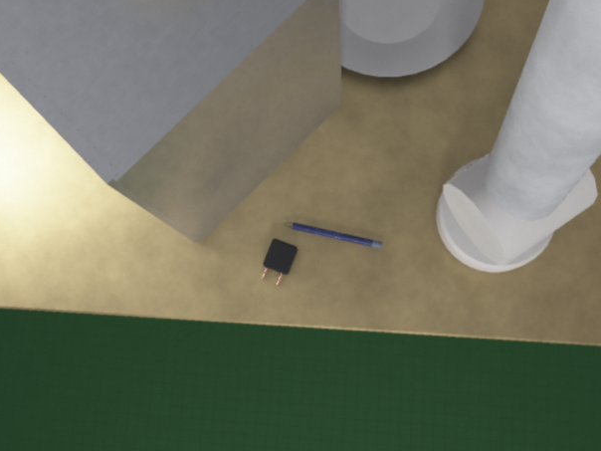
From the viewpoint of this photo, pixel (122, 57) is 53 cm away.
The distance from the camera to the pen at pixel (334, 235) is 79 cm.
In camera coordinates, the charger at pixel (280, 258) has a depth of 78 cm.
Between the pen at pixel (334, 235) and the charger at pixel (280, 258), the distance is 7 cm.
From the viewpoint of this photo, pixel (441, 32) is 82 cm away.
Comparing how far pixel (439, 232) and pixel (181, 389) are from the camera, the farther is pixel (181, 389).
